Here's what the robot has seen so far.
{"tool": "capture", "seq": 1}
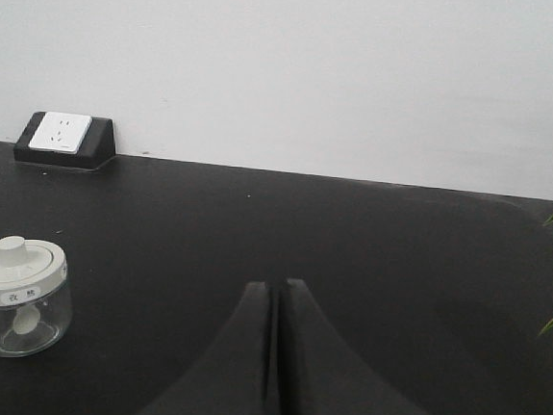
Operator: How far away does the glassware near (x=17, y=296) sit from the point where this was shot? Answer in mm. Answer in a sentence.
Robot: Seen from the camera, the glassware near (x=17, y=296) lies at a depth of 385 millimetres.
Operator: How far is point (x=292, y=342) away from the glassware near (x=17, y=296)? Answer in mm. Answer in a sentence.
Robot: Taking depth into account, point (x=292, y=342) and the glassware near (x=17, y=296) are 365 millimetres apart.
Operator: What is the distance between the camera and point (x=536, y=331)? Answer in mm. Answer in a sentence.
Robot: The estimated depth of point (x=536, y=331) from the camera is 513 millimetres.
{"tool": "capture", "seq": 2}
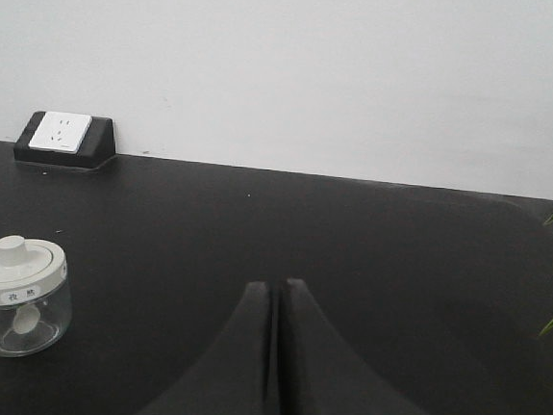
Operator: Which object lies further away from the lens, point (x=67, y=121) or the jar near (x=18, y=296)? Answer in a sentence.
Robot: Ranking point (x=67, y=121) and the jar near (x=18, y=296) by depth, the farther comes out as point (x=67, y=121).
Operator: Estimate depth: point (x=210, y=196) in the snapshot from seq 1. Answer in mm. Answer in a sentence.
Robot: From where the picture was taken, point (x=210, y=196) in the snapshot from seq 1 is about 759 millimetres away.
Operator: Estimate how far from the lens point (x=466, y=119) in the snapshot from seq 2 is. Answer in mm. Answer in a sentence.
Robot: From the lens, point (x=466, y=119) in the snapshot from seq 2 is about 809 millimetres away.
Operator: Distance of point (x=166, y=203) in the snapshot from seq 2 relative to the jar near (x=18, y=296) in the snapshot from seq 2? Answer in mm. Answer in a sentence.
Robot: Taking depth into account, the jar near (x=18, y=296) in the snapshot from seq 2 and point (x=166, y=203) in the snapshot from seq 2 are 349 millimetres apart.
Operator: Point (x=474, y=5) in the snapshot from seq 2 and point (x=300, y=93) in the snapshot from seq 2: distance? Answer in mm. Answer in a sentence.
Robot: The actual distance between point (x=474, y=5) in the snapshot from seq 2 and point (x=300, y=93) in the snapshot from seq 2 is close to 300 millimetres.
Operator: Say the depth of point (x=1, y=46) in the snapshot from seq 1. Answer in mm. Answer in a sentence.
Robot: Point (x=1, y=46) in the snapshot from seq 1 has a depth from the camera of 842 millimetres.
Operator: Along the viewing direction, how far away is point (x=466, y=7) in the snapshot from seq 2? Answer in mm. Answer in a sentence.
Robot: The camera depth at point (x=466, y=7) in the snapshot from seq 2 is 730 millimetres.
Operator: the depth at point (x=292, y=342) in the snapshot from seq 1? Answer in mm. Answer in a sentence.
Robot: In camera coordinates, point (x=292, y=342) in the snapshot from seq 1 has a depth of 91 millimetres.
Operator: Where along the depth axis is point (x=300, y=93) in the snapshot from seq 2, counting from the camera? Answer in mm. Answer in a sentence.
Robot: The depth of point (x=300, y=93) in the snapshot from seq 2 is 816 millimetres.
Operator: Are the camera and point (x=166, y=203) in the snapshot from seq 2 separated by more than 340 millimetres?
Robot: Yes
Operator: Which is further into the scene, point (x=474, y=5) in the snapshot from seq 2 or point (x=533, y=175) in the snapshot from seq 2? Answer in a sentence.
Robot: Of point (x=474, y=5) in the snapshot from seq 2 and point (x=533, y=175) in the snapshot from seq 2, the more distant from the viewpoint is point (x=533, y=175) in the snapshot from seq 2.
